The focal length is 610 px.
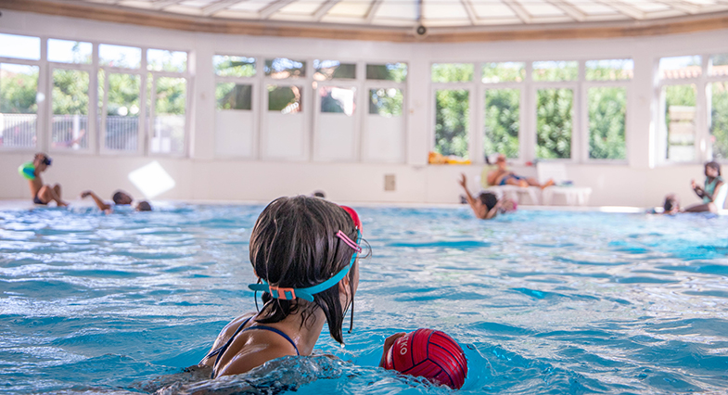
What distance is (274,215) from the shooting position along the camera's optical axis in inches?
65.9

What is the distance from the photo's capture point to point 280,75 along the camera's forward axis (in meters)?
14.6

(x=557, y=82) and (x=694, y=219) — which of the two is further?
(x=557, y=82)

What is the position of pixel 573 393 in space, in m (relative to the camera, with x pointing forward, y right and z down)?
(2.29, 0.79, 0.74)

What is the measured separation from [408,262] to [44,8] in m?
10.4

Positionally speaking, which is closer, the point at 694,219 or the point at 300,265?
the point at 300,265

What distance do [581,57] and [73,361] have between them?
1357 cm

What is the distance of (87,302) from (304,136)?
1117 cm

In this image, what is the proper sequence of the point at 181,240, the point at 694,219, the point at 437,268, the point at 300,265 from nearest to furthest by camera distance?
1. the point at 300,265
2. the point at 437,268
3. the point at 181,240
4. the point at 694,219

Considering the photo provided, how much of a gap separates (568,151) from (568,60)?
2.12 metres

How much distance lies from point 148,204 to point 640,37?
35.7 ft

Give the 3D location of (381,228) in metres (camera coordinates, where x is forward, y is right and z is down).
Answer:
(8.78, 0.25, 0.45)

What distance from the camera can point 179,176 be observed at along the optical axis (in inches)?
542

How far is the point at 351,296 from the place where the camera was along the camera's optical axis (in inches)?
71.5

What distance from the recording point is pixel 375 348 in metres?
2.92

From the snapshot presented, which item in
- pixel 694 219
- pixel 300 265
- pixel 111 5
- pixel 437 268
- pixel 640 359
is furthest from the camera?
pixel 111 5

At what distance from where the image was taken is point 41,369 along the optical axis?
8.19ft

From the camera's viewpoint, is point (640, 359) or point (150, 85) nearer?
point (640, 359)

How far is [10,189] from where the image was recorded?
12.4 m

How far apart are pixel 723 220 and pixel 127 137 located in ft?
39.2

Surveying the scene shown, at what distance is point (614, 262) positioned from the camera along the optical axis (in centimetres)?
578

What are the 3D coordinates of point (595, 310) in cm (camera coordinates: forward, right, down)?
(376, 143, 69)

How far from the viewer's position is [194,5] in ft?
41.1
